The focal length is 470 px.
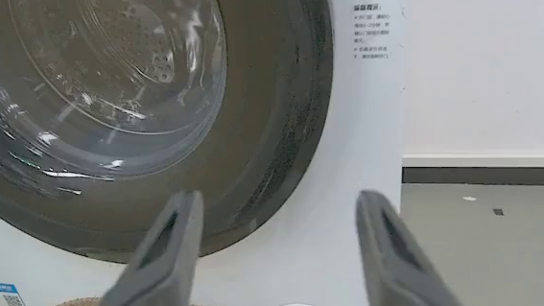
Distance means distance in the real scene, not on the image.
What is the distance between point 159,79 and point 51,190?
17.7cm

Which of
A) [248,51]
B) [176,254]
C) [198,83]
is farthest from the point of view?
[198,83]

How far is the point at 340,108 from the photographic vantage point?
17.41 inches

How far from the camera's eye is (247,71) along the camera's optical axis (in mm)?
416

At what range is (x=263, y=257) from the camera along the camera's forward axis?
21.51 inches

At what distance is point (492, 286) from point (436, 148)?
0.326 meters

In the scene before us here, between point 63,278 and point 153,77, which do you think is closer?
point 153,77

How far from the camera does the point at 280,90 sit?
0.406 meters

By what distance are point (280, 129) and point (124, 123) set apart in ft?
0.749

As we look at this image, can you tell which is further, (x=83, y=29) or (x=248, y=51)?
(x=83, y=29)

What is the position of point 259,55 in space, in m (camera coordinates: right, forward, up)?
(-0.011, 0.404, 0.083)

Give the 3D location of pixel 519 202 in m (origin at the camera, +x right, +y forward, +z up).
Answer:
(0.502, 0.949, -0.102)

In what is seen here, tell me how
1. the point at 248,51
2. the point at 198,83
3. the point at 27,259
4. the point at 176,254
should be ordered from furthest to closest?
the point at 27,259 > the point at 198,83 > the point at 248,51 > the point at 176,254

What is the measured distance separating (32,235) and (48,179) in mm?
78

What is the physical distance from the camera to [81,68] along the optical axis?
54.0 centimetres

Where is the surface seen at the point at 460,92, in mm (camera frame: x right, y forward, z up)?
(366, 927, 118)

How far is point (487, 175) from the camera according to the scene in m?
0.987

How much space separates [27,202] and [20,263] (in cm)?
15.2

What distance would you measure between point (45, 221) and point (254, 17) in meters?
0.345

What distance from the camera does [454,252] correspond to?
33.13 inches

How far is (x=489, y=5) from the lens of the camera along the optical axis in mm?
846

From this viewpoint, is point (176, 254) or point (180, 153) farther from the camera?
point (180, 153)

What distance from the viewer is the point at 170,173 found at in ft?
1.656
